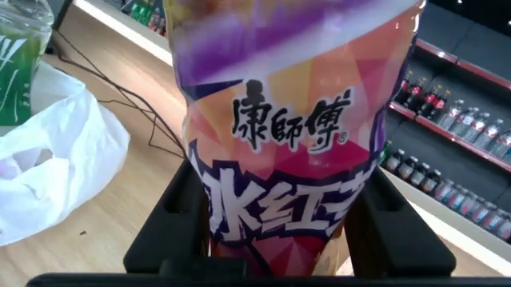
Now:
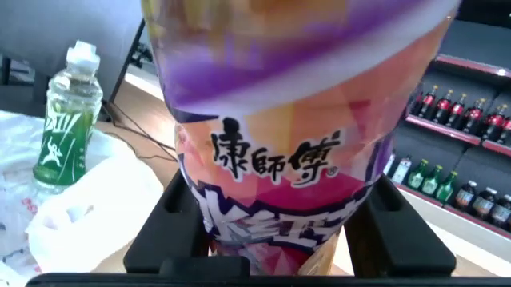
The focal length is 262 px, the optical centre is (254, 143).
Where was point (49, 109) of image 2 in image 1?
out of view
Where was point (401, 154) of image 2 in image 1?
hidden
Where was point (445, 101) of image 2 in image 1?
hidden
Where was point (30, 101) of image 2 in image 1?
out of view
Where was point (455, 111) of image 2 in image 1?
[400, 86]
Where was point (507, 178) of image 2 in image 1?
[427, 149]
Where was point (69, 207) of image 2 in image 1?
[18, 151]
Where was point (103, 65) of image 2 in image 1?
out of view
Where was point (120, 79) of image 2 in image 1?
[68, 1]
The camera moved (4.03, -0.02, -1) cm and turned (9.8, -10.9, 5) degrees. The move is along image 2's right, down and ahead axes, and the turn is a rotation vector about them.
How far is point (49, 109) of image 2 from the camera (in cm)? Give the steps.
Match in image 1: out of view, so can't triangulate
Depth ≈ 38.5 cm
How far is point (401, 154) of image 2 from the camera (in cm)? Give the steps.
Match in image 1: hidden, so can't triangulate
Depth ≈ 184.0 cm
